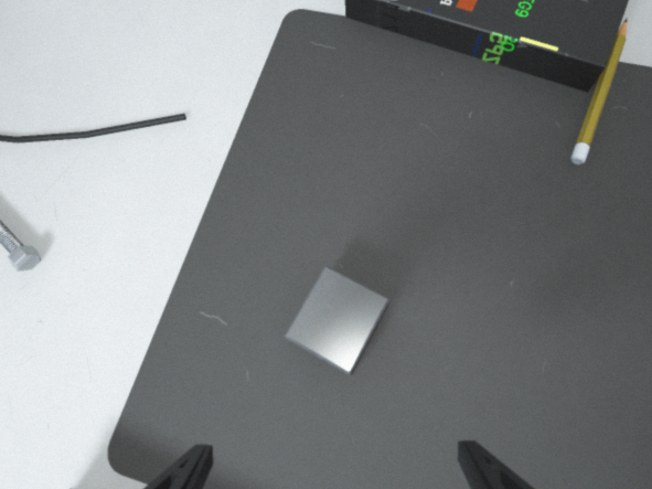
1. which is deeper the pencil at (598, 99) or the block at (338, 319)
pencil
2. distance the block at (338, 319) and the pencil at (598, 99)
Use inches. Roughly is fine. Leave out the unit.
8
3. How far from the camera would you say the point at (398, 317) is, in inches? Roughly is fine. Leave out the unit.
9
4. dist the point at (479, 39) to the bolt at (10, 242), in inches? Roughly is fine. Leave out the unit.
11
